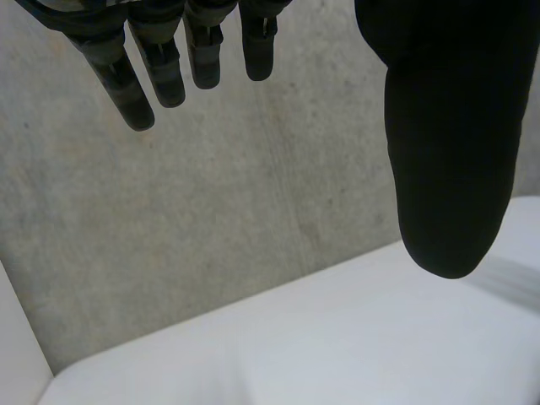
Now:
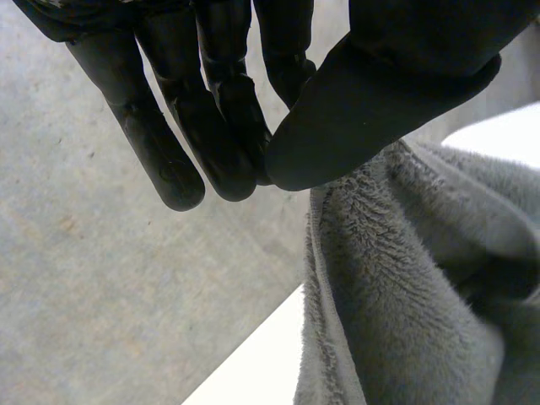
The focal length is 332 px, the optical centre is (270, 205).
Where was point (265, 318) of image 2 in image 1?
[274, 286]
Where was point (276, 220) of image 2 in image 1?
[321, 206]
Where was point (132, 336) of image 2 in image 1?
[157, 250]
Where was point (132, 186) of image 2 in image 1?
[211, 119]
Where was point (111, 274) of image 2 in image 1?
[162, 190]
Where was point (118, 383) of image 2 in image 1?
[131, 283]
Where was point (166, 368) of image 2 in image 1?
[174, 289]
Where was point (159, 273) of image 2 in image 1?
[201, 207]
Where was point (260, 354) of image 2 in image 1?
[260, 315]
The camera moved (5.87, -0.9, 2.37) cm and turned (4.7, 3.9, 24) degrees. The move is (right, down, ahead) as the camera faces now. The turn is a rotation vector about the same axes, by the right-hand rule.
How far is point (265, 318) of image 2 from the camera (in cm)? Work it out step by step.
Same point in image 1: (274, 286)
Lens distortion: small
With the camera's turn undone = (274, 286) rotated by (-4.7, -3.9, -24) degrees = (291, 310)
Shift in x = 291 - 265 = 26 px
Pixels from centre = 291 - 270 = 21 px
Depth = (focal length × move right - pixels from centre × move ahead) / shift = (332 × 5.87 - 21 × 2.37) / 26 = (1948.84 - 49.77) / 26 = 1899.07 / 26 = 73.0 cm
